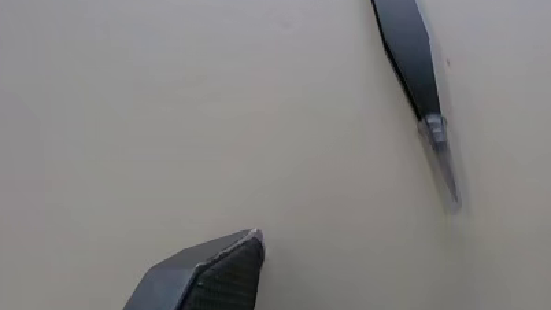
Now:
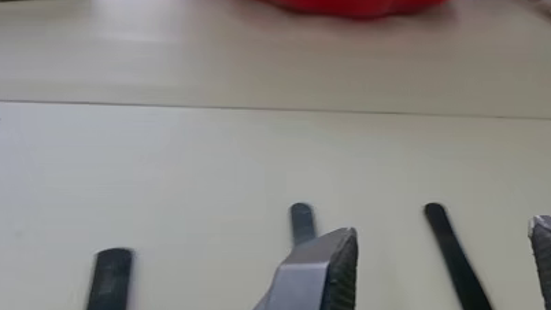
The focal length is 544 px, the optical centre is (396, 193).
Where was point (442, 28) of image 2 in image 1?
out of view
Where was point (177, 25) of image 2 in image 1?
out of view
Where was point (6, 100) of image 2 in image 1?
out of view
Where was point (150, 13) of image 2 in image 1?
out of view
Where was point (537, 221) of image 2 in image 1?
on the gripper
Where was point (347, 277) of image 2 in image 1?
on the gripper
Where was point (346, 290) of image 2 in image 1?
on the gripper
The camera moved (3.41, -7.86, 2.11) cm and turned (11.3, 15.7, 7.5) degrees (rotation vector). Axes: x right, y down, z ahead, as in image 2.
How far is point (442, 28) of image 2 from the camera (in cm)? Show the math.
Same point in image 1: out of view, so can't triangulate
Depth by eye ≈ 32.9 cm
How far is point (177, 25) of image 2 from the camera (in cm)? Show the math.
Same point in image 1: out of view, so can't triangulate
Depth by eye ≈ 28.1 cm
